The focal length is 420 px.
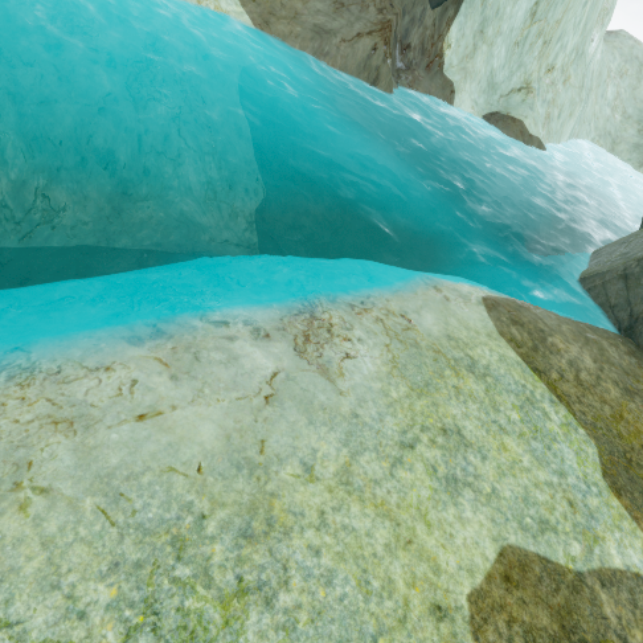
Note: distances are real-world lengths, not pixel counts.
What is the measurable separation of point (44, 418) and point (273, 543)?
7.98ft

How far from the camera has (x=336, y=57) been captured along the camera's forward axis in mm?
15509

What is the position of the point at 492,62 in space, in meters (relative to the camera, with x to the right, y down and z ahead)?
(8.88, -13.45, 21.01)

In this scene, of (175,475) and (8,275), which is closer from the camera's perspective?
(175,475)

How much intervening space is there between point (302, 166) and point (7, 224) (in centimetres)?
1023

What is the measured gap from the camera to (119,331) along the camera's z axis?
5.18 m

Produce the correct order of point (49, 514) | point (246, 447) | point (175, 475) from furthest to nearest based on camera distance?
point (246, 447), point (175, 475), point (49, 514)

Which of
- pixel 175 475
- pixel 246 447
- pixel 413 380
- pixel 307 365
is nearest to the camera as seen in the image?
pixel 175 475

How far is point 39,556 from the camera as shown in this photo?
10.9ft

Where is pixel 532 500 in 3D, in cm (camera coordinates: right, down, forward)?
(284, 238, 595)

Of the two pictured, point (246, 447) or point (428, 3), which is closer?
point (246, 447)

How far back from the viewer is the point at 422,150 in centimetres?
1930

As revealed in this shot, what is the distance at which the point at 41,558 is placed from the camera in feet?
10.9

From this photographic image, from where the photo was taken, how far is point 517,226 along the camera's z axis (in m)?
22.7

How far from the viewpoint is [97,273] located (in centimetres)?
1153

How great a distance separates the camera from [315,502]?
4573mm

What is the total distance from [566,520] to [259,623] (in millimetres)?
4462

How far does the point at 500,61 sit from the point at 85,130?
67.0 feet

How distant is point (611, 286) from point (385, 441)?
980 centimetres

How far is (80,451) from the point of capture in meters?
3.90

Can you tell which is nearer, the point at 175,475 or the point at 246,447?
the point at 175,475

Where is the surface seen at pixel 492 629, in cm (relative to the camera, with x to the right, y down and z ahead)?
(174, 311, 461)

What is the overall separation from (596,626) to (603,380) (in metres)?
5.11
